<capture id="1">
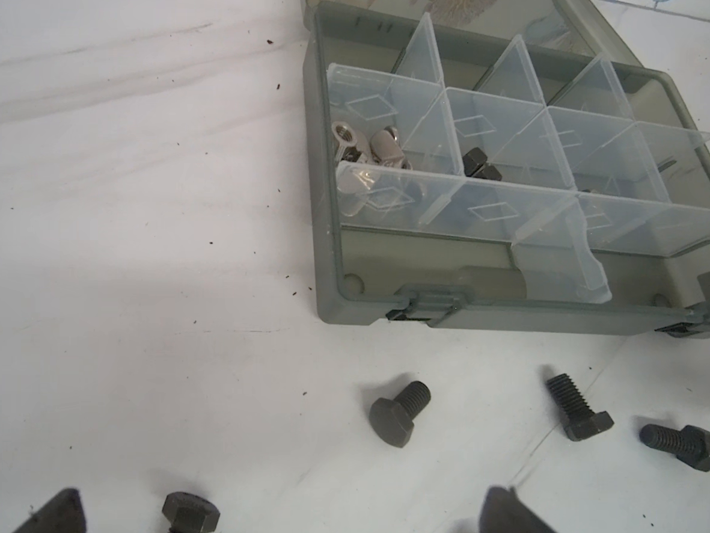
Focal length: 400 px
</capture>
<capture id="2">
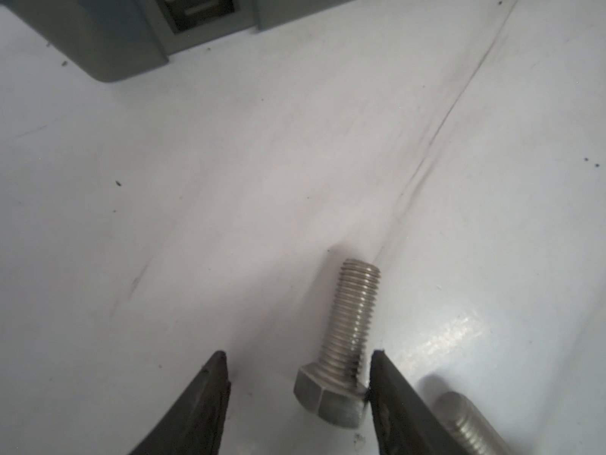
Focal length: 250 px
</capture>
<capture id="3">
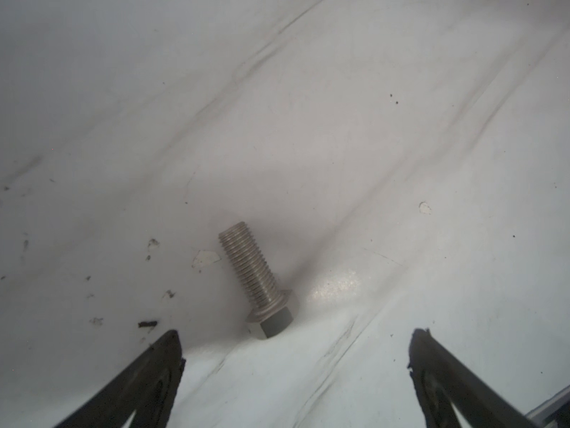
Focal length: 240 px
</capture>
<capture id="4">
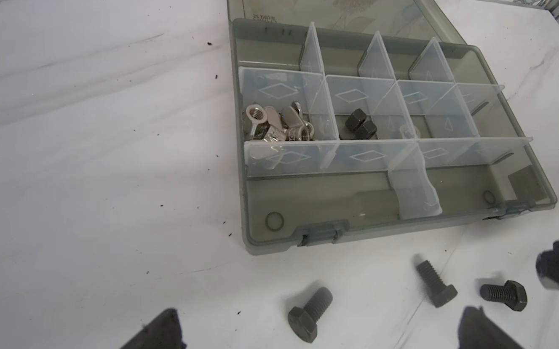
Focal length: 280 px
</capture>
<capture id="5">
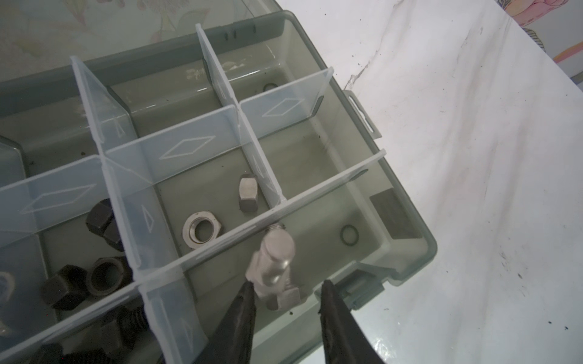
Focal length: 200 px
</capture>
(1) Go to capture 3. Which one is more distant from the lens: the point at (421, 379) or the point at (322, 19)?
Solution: The point at (322, 19), it's more distant.
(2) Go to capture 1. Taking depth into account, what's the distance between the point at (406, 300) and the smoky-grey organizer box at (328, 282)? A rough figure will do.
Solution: My estimate is 4 cm.
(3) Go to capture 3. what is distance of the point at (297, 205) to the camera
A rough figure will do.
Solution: 13 cm.
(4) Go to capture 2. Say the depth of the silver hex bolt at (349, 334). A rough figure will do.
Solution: Roughly 9 cm from the viewpoint.
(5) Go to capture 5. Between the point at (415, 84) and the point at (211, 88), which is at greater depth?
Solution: The point at (415, 84) is more distant.
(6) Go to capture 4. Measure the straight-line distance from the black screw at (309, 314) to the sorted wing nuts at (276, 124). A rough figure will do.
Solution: 14 cm or so.
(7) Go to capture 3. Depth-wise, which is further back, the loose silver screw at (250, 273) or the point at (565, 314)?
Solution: The more distant is the point at (565, 314).
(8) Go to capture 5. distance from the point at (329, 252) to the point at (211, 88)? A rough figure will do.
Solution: Approximately 17 cm.
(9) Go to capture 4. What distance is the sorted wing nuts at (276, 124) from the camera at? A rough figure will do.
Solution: Looks like 25 cm.
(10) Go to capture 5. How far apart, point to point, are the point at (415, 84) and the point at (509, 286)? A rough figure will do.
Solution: Around 20 cm.
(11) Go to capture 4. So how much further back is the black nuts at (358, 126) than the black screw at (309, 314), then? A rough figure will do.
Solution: My estimate is 8 cm.
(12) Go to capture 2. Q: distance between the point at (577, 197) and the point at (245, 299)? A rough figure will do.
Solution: Close to 15 cm.
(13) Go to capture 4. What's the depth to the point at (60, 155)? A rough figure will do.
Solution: 24 cm or so.
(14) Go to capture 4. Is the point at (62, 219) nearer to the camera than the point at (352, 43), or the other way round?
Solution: Going with the point at (62, 219).
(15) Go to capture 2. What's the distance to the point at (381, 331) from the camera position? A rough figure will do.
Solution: The depth is 11 cm.
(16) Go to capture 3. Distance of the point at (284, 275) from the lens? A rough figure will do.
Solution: About 13 cm.
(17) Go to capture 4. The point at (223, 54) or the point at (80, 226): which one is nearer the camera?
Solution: It's the point at (80, 226).
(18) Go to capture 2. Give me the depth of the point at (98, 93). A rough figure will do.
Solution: Estimated at 11 cm.
